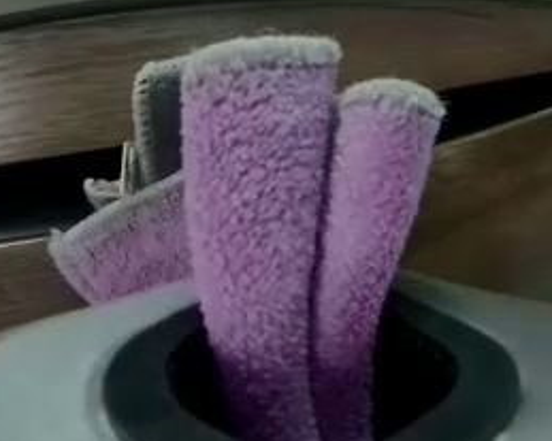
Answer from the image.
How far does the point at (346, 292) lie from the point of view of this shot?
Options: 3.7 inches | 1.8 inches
3.7 inches
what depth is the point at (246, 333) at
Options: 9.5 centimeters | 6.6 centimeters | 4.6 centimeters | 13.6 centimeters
9.5 centimeters
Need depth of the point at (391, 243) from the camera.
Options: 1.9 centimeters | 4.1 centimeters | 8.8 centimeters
8.8 centimeters
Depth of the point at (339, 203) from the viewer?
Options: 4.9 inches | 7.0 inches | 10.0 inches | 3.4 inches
3.4 inches
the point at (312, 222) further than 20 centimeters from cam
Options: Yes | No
No
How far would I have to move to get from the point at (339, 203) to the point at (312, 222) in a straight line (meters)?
0.009 meters
